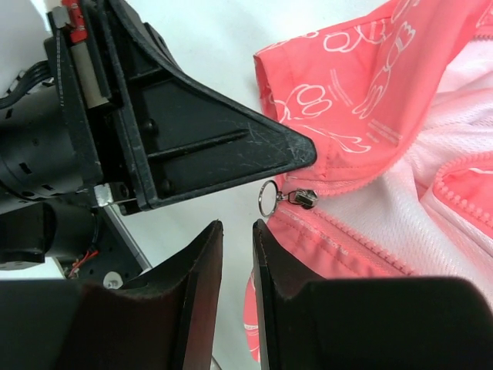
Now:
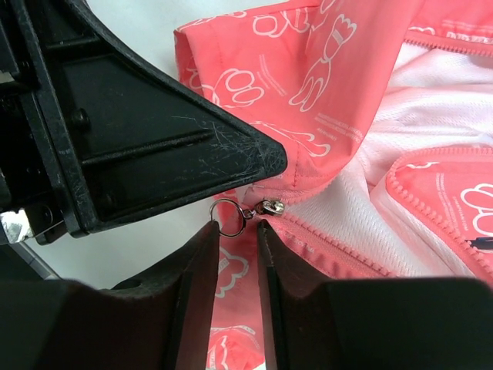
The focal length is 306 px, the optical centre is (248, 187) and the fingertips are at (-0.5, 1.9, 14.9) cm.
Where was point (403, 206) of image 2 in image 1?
[450, 207]
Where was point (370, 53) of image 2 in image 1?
[419, 58]
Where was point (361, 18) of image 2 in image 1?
[420, 23]
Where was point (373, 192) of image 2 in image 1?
[424, 193]
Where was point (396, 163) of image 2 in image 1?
[448, 164]
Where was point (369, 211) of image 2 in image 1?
[414, 211]
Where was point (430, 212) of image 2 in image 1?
[482, 214]
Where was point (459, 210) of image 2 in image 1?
out of view
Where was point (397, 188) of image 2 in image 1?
[441, 189]
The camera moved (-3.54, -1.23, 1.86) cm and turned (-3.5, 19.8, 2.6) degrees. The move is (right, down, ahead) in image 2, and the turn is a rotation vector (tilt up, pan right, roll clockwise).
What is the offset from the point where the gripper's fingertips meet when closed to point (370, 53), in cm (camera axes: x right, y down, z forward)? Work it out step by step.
In image 1: (419, 58)
Lens distortion: small
Without the rotation = (419, 58) rotated by (3.5, -19.8, -2.6) degrees = (296, 47)
Shift in x = 296 - 370 = -74 px
Pixels from centre = 296 - 248 = 48 px
Depth = (focal length · move right - pixels from centre · move ahead) / shift = (306 · (-3.54) - 48 · 1.86) / (-74) = (-1083.24 - 89.28) / (-74) = -1172.52 / (-74) = 15.8 cm
Right of the camera = (x - centre x) · depth / focal length = (370 - 248) · 15.8 / 306 = 6.3 cm
Down from the camera = (y - centre y) · depth / focal length = (53 - 187) · 15.8 / 306 = -6.9 cm
Offset = (right, down, depth) - fingertips = (6.3, -6.9, 15.8) - (-0.5, 1.9, 14.9) = (6.8, -8.8, 0.9) cm
Between the fingers? no
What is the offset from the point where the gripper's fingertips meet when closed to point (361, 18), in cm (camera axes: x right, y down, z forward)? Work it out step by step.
In image 1: (420, 23)
Lens distortion: small
Without the rotation = (420, 23) rotated by (3.5, -19.8, -2.6) degrees = (296, 14)
Shift in x = 296 - 361 = -65 px
Pixels from centre = 296 - 248 = 48 px
Depth = (focal length · move right - pixels from centre · move ahead) / shift = (306 · (-3.54) - 48 · 1.86) / (-65) = (-1083.24 - 89.28) / (-65) = -1172.52 / (-65) = 18.0 cm
Right of the camera ≈ 6.8 cm
Down from the camera ≈ -10.1 cm
Offset = (right, down, depth) - fingertips = (6.8, -10.1, 18.0) - (-0.5, 1.9, 14.9) = (7.3, -12.0, 3.1) cm
Between the fingers? no
